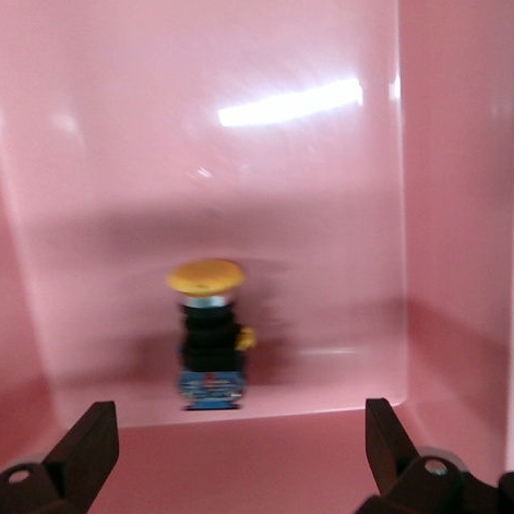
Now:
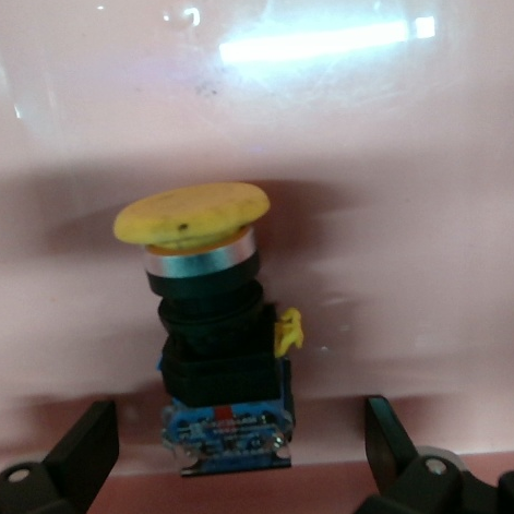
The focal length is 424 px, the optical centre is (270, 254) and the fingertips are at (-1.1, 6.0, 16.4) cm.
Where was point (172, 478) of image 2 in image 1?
[177, 410]
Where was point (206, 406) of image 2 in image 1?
[201, 372]
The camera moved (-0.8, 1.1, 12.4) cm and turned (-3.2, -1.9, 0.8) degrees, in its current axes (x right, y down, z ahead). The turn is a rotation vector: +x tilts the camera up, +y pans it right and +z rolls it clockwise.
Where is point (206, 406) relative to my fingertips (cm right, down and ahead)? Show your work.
In image 1: (201, 372)
Lens distortion: small
Corrected for the turn = (201, 372) rotated by (3.2, 1.9, -0.8) degrees = (218, 347)
Parallax in y = 347 − 406 = -59 px
Pixels from centre = 347 − 254 = 93 px
Depth = (focal length × move down − pixels from centre × move ahead) / parallax = (424 × 1.1 − 93 × 12.4) / (-59) = (466.4 − 1153.2) / (-59) = -686.8 / (-59) = 11.6 cm
Right of the camera = (x − centre x) × depth / focal length = (206 − 270) × 11.6 / 424 = -1.8 cm
Down from the camera = (y − centre y) × depth / focal length = (406 − 254) × 11.6 / 424 = 4.2 cm
Offset = (right, down, depth) − fingertips = (-1.8, 4.2, 11.6) − (-1.1, 6.0, 16.4) = (-0.7, -1.8, -4.8) cm
Would the fingertips close on that exact spot? no
